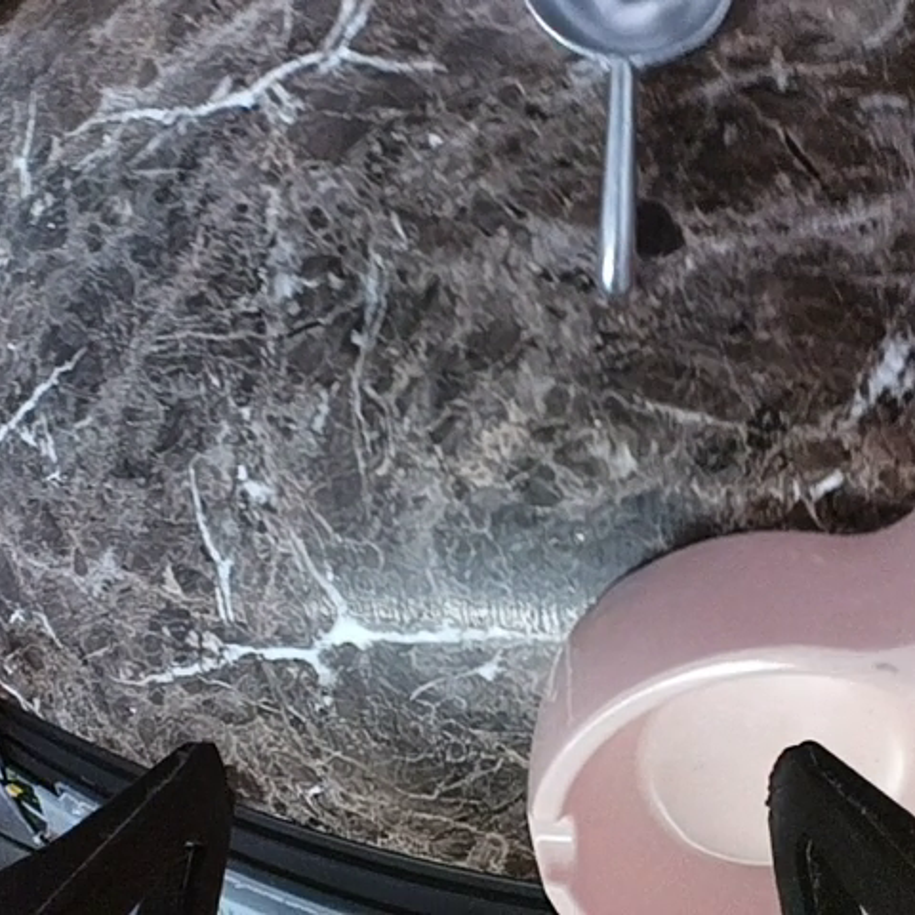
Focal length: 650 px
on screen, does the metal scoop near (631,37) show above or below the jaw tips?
above
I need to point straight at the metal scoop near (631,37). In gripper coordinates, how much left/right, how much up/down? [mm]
right 35 mm, then up 125 mm
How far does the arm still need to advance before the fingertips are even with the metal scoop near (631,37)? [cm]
11.9 cm
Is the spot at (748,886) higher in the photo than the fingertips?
no
